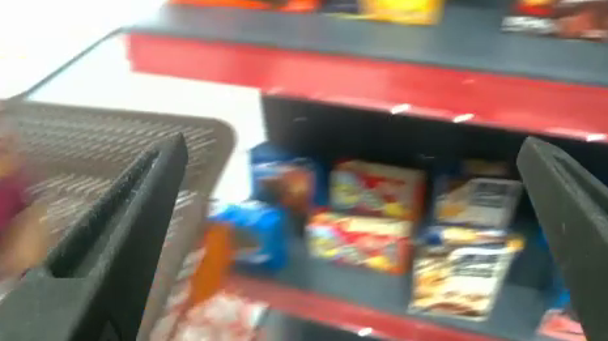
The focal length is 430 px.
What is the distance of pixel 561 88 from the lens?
0.343 metres

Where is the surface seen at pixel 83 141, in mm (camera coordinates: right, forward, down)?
(-217, 432, -28)

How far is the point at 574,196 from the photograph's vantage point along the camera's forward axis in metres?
0.099

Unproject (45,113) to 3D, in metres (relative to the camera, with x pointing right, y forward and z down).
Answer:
(-0.250, 0.427, -0.056)

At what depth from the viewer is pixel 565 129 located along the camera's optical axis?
350 mm

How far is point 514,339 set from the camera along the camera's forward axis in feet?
1.998

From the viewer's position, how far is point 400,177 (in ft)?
2.249

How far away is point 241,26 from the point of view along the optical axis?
430mm

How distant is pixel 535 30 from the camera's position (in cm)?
38.9

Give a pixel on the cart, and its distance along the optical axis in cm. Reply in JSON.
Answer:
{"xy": [110, 149], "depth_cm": 43.0}

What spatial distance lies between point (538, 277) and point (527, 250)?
48 millimetres

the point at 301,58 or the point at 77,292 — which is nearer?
the point at 77,292

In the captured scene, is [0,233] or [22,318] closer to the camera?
[22,318]

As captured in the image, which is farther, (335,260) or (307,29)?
(335,260)

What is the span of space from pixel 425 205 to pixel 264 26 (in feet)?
1.386

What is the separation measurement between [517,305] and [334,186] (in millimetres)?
337

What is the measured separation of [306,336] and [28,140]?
752 millimetres

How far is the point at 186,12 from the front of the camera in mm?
456
